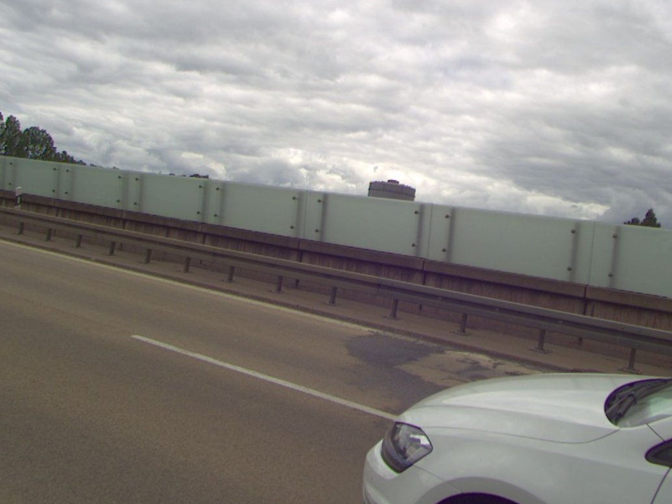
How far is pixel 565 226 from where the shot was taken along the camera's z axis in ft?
33.8

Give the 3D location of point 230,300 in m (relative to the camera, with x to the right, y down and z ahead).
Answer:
(-1.80, 0.80, 11.38)

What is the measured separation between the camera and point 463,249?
37.6 ft

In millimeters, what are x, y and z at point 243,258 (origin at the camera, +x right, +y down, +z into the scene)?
(-1797, 112, 12863)

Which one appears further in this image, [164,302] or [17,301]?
[164,302]

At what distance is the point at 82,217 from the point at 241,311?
9831 mm

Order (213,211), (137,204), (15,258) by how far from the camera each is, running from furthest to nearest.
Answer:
(137,204) > (213,211) > (15,258)

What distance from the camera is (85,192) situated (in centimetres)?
1838

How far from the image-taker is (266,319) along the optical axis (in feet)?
32.3

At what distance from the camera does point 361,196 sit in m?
12.8

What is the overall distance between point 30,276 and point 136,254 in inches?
222

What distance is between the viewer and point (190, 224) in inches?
615

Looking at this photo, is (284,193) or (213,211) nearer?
(284,193)

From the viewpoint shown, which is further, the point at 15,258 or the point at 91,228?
the point at 91,228

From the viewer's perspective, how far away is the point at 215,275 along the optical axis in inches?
569

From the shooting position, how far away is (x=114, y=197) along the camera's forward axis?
17.5 m

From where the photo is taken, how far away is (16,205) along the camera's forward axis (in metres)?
17.6

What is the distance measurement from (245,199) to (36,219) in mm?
6135

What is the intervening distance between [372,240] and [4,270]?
21.3ft

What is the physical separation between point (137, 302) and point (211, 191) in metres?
5.77

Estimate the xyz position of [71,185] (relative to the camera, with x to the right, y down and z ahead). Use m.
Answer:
(-7.31, -1.78, 18.66)

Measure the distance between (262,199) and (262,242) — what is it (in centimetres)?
94

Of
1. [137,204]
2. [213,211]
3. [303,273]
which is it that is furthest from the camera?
[137,204]
